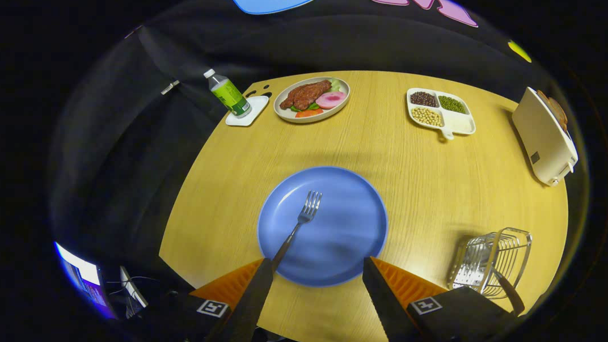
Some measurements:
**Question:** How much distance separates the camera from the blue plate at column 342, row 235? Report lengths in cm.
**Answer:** 25.6 cm

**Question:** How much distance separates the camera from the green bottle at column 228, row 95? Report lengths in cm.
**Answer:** 46.5 cm

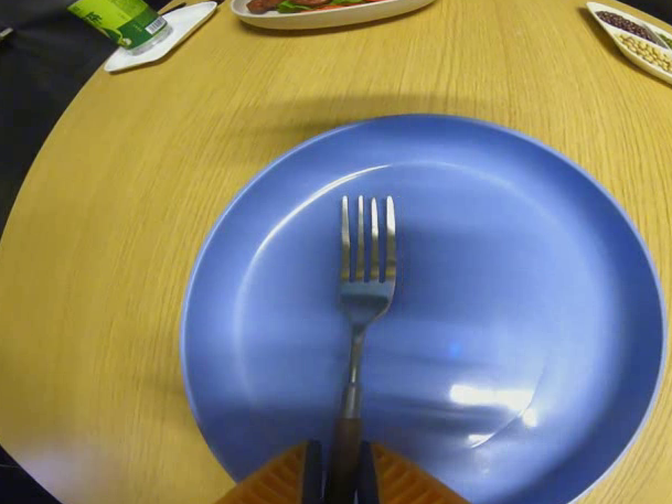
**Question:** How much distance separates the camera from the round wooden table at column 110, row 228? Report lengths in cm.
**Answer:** 22.1 cm

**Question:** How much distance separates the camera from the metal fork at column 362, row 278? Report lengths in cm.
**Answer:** 15.4 cm

